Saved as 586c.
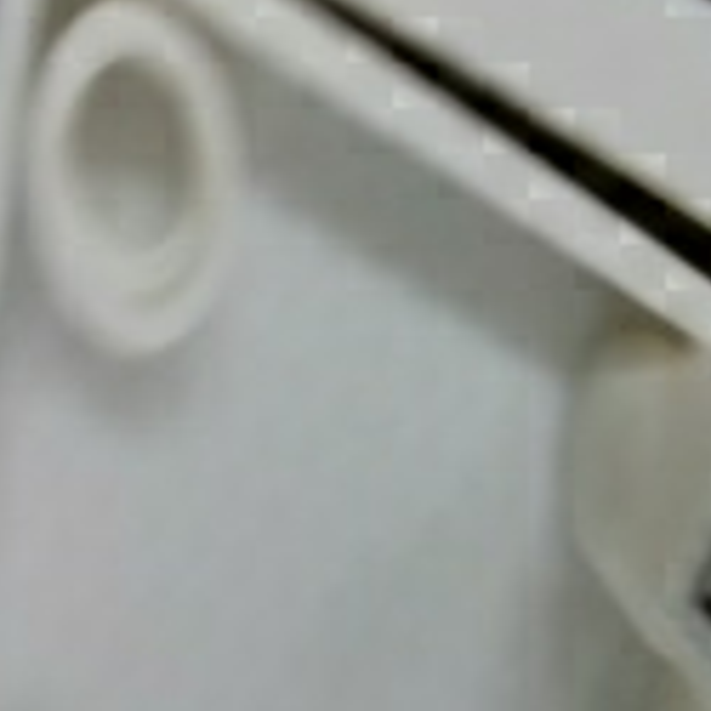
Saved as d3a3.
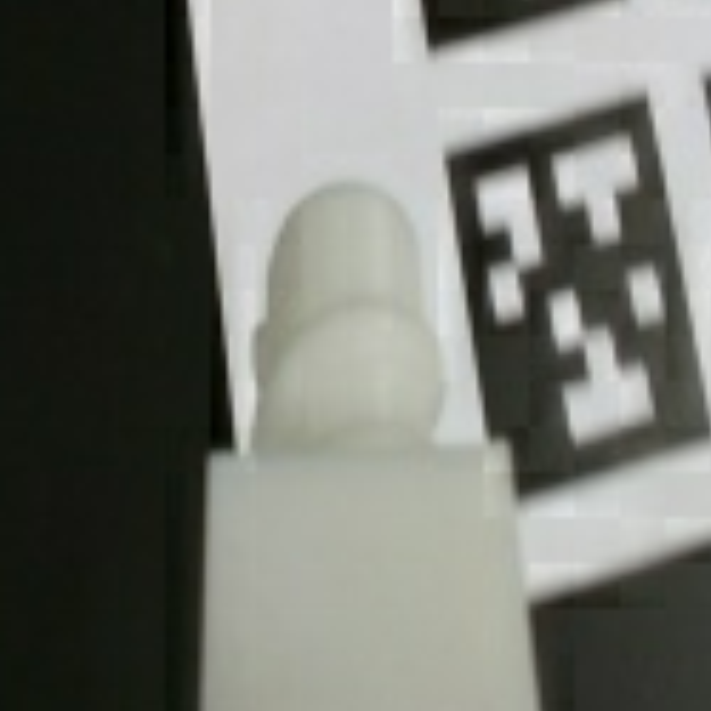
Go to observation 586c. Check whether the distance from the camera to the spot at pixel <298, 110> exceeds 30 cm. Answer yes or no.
no
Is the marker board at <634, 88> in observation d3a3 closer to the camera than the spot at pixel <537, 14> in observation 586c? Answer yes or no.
no
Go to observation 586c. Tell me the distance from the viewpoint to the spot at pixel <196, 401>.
18.0 cm
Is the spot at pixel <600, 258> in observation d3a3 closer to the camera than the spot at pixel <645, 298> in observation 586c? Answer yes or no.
no
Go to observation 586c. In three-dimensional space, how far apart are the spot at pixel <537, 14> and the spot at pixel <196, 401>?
7.8 cm
